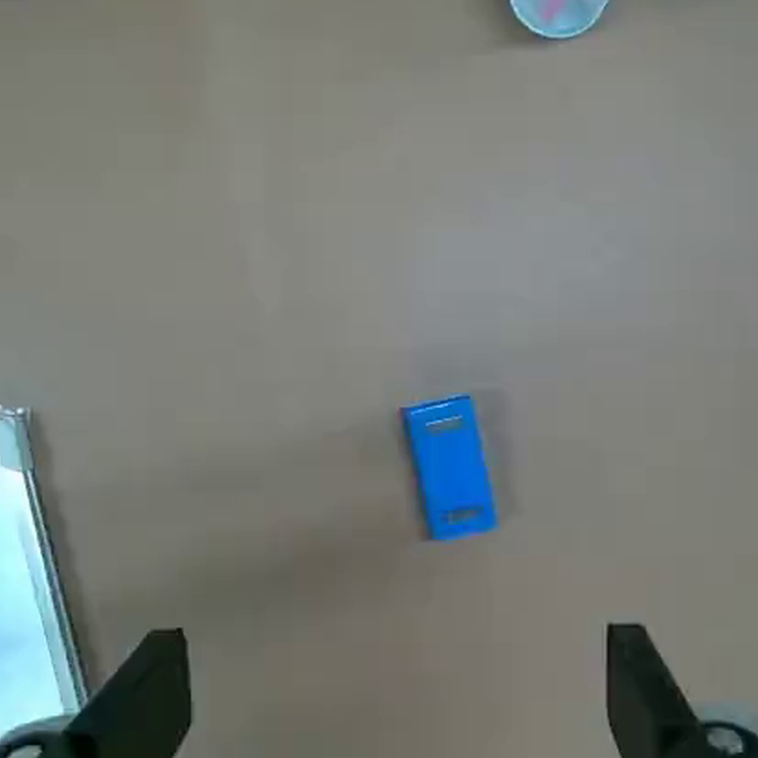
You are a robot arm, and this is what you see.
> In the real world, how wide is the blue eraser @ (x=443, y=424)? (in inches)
2.1
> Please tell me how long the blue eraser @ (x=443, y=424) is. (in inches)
4.3
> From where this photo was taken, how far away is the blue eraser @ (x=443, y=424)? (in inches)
21.7
